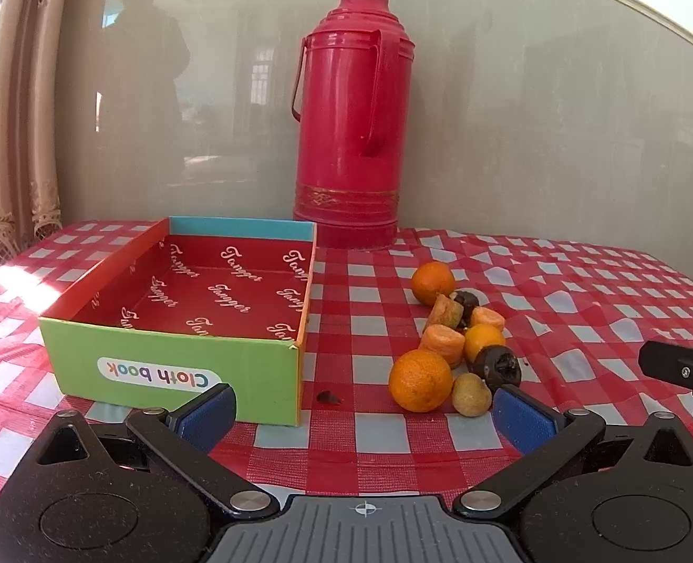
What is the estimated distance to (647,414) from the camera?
0.715 ft

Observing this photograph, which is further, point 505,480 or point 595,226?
point 595,226

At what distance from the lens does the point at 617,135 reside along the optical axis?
0.601 m

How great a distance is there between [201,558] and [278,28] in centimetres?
67.3

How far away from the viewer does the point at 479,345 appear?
26.8 centimetres

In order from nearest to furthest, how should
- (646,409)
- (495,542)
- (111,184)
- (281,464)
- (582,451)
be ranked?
(495,542), (582,451), (281,464), (646,409), (111,184)

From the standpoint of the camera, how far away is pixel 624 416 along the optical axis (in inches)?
8.75

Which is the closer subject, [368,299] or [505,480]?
[505,480]

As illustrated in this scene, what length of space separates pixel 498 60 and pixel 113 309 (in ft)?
2.175

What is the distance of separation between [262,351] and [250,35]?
1.870 ft

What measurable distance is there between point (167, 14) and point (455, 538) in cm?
75.5

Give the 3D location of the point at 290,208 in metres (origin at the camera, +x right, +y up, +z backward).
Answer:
(-0.095, 0.123, -0.647)

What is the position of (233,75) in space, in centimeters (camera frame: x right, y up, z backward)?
(-18.9, 33.8, -56.2)

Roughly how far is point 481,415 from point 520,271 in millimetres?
305

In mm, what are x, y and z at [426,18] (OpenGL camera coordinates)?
(126, 436, -533)

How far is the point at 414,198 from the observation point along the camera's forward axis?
2.130 ft

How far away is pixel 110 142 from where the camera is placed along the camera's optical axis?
0.586 meters

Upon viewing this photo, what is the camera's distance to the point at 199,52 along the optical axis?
542mm

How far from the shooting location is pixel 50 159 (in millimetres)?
530

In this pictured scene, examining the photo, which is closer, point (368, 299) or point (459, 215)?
point (368, 299)

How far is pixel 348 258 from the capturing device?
0.482 meters

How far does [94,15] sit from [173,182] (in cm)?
39.1

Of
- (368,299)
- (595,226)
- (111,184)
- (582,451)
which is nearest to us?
(582,451)
